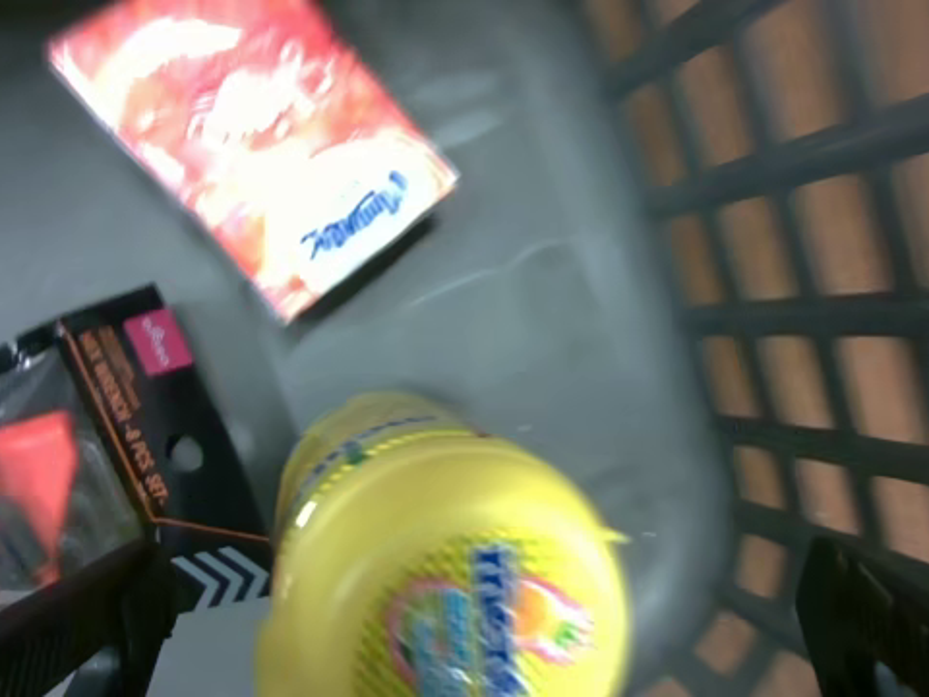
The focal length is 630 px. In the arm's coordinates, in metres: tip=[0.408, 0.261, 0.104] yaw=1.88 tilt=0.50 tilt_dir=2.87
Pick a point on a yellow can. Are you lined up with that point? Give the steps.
Yellow can: at (449, 593)
Spot straight below the gripper: (480, 572)
Error right in the picture ≈ -0.007 m
Error up in the picture ≈ 0.001 m
Picture right, in the arm's axes = (cos(yaw), sin(yaw)) = (cos(1.88), sin(1.88)) = (-0.304, 0.953)
Picture up, in the arm's axes = (-sin(yaw), cos(yaw)) = (-0.953, -0.304)
Move = error right · picture right + error up · picture up = -0.007 · (-0.304, 0.953) + 0.001 · (-0.953, -0.304) = (0.001, -0.007) m
Goal = tip + move = (0.408, 0.261) + (0.001, -0.007) = (0.409, 0.254) m
Distance to move = √(0.001² + (-0.007)²) = 0.007 m
Lined up (within 0.02 m)? 0.007 < 0.02, so yes
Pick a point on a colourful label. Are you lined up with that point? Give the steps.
Colourful label: at (479, 626)
Spot straight below the gripper: (480, 572)
Error right in the picture ≈ -0.002 m
Error up in the picture ≈ -0.004 m
Picture right, in the arm's axes = (cos(yaw), sin(yaw)) = (cos(1.88), sin(1.88)) = (-0.304, 0.953)
Picture up, in the arm's axes = (-sin(yaw), cos(yaw)) = (-0.953, -0.304)
Move = error right · picture right + error up · picture up = -0.002 · (-0.304, 0.953) + (-0.004) · (-0.953, -0.304) = (0.004, -0.001) m
Goal = tip + move = (0.408, 0.261) + (0.004, -0.001) = (0.412, 0.260) m
Distance to move = √(0.004² + (-0.001)²) = 0.004 m
Lined up (within 0.02 m)? 0.004 < 0.02, so yes
